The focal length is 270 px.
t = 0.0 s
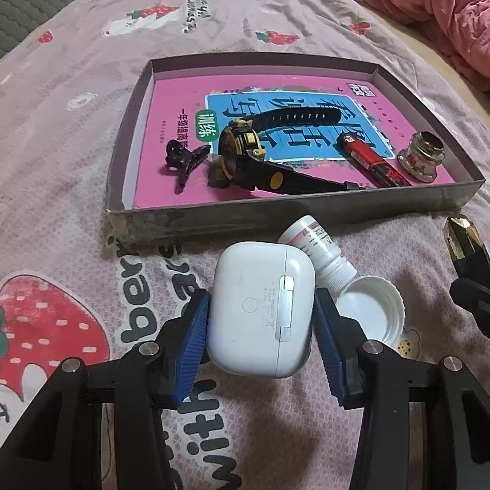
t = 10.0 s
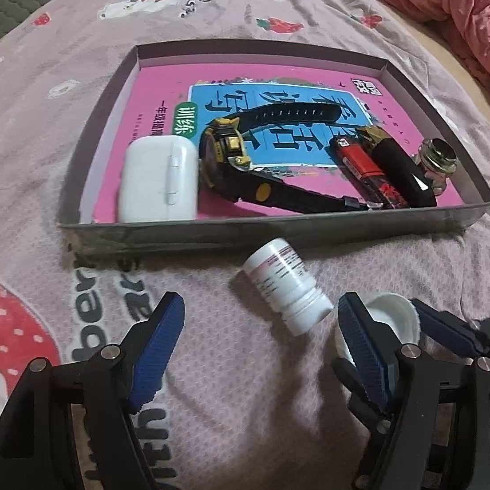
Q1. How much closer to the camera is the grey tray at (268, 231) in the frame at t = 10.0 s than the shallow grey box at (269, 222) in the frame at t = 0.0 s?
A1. 3.1cm

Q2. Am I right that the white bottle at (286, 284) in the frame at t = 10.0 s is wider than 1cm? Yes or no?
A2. yes

